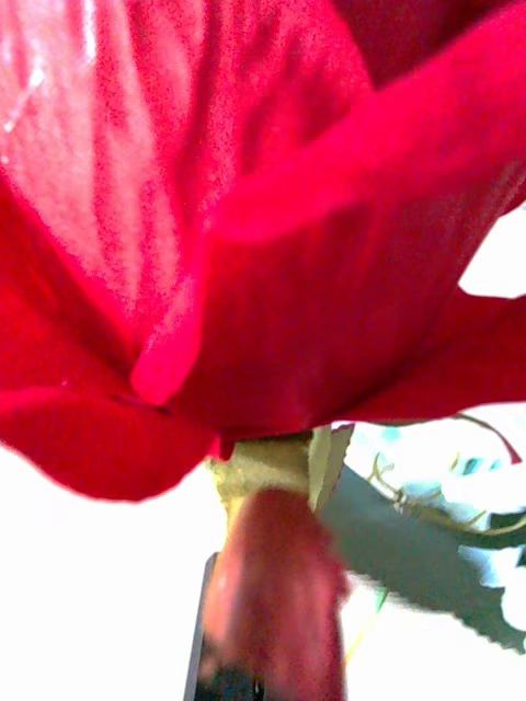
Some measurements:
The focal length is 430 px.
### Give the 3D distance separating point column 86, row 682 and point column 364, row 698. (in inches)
~6.5 in

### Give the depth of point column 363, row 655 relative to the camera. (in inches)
~10.3 in

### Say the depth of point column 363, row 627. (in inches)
~10.3 in

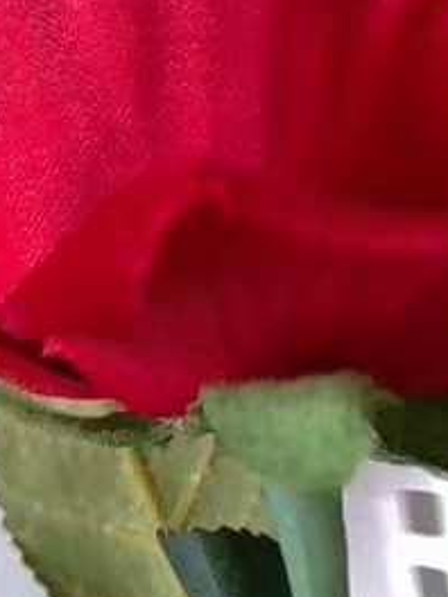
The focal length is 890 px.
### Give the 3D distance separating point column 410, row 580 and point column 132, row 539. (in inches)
~3.9 in

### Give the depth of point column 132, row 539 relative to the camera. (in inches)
~9.7 in

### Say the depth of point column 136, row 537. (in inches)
~9.7 in

